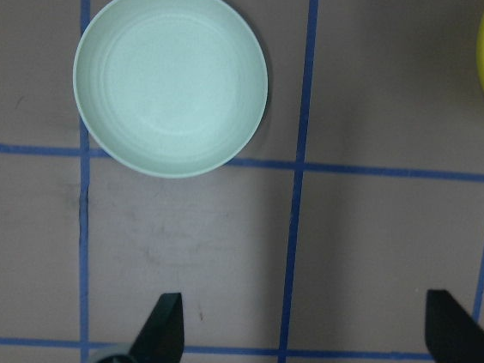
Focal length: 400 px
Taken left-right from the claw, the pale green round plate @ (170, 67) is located 12 cm left.
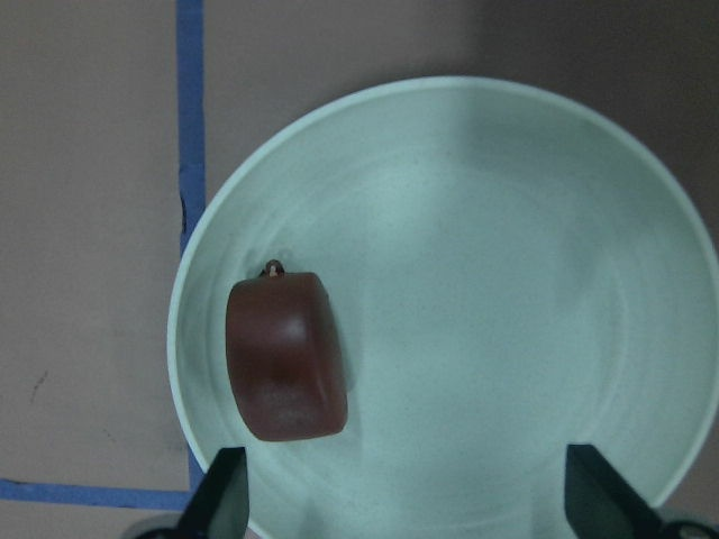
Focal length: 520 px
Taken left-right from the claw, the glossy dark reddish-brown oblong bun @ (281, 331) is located 4 cm left.
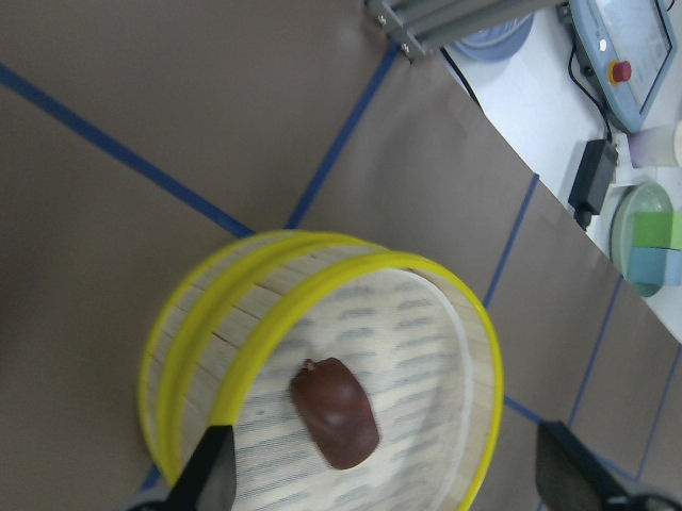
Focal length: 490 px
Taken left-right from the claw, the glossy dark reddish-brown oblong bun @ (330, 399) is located 2 cm left.
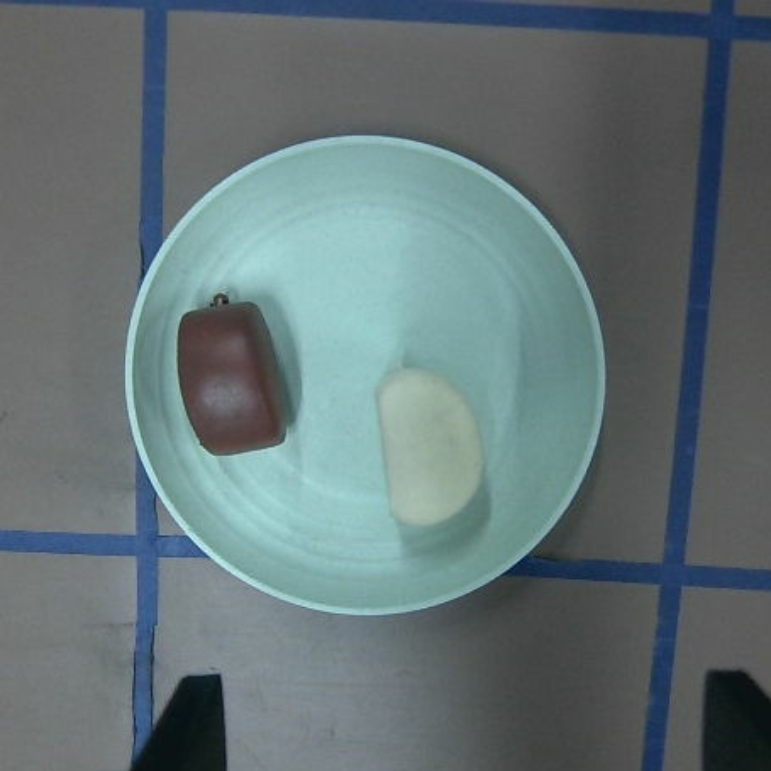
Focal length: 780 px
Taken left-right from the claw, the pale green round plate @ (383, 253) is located 2 cm left.
